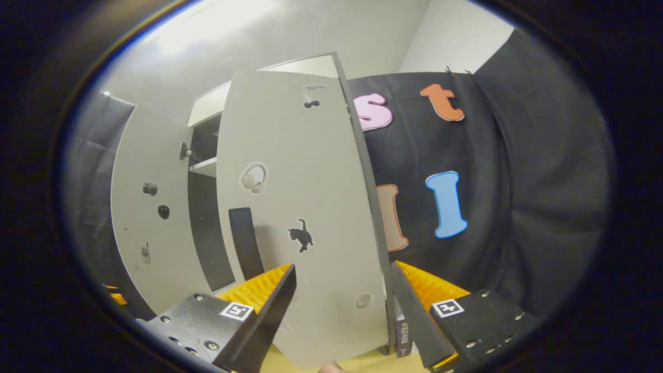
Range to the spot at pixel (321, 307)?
0.246 m
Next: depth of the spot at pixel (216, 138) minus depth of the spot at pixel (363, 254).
0.266 m
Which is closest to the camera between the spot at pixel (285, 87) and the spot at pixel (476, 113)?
The spot at pixel (285, 87)
